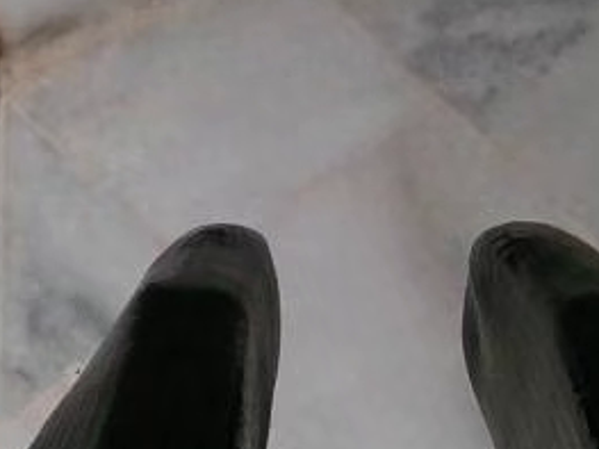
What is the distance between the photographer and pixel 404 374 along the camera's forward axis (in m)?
0.696

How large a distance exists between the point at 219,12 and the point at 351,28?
4.43 inches

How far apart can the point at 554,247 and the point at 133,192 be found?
0.685 m

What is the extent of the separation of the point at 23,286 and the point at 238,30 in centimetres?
27.5

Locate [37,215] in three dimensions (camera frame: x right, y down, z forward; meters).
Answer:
(-0.219, -0.008, 0.769)

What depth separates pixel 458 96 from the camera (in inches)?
28.01

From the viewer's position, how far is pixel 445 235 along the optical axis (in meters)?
0.701

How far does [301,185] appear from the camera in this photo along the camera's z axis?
72.6 centimetres

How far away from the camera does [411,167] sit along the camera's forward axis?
28.02 inches

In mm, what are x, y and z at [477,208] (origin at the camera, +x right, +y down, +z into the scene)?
(135, -13, 698)

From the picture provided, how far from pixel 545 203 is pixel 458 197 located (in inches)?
2.54

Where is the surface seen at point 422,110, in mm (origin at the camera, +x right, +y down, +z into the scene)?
(96, -89, 715)

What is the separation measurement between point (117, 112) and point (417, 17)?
0.852 feet

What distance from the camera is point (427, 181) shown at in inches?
27.88

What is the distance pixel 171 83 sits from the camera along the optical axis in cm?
75.9

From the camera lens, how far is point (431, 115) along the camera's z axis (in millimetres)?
714

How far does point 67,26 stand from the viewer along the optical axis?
0.788 meters

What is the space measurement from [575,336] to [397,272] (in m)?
0.638
